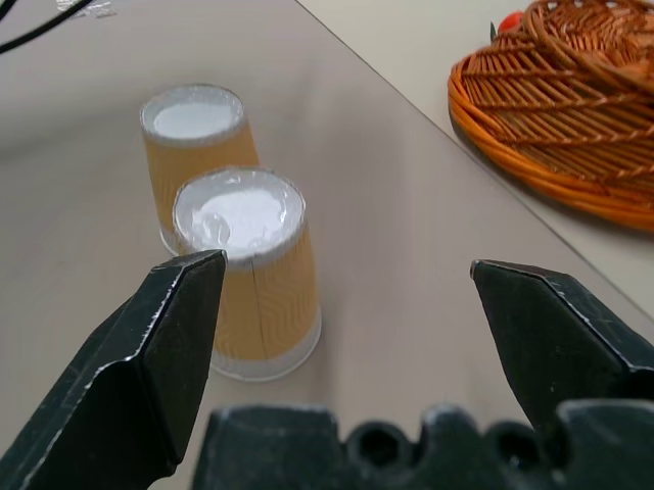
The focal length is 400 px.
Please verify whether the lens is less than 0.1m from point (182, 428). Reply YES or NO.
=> YES
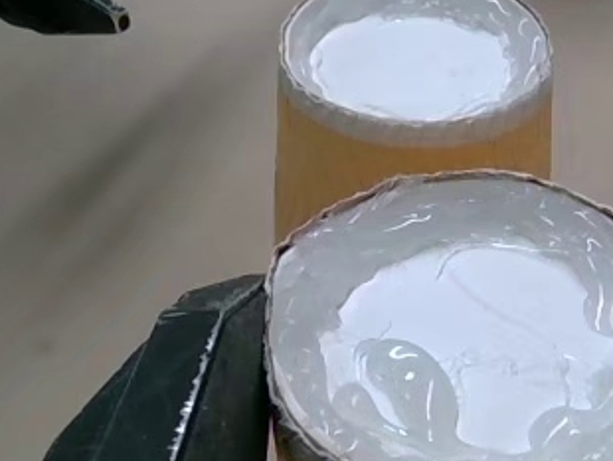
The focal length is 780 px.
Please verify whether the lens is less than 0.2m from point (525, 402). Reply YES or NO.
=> YES
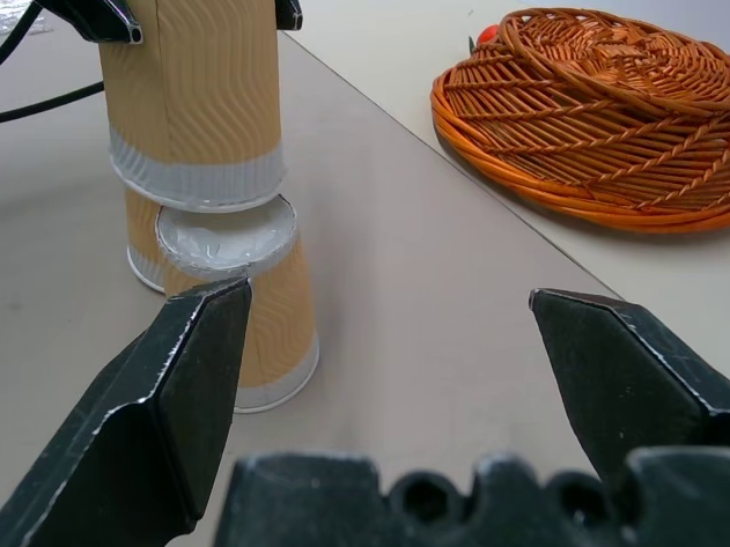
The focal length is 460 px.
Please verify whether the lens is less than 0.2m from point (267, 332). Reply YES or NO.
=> YES
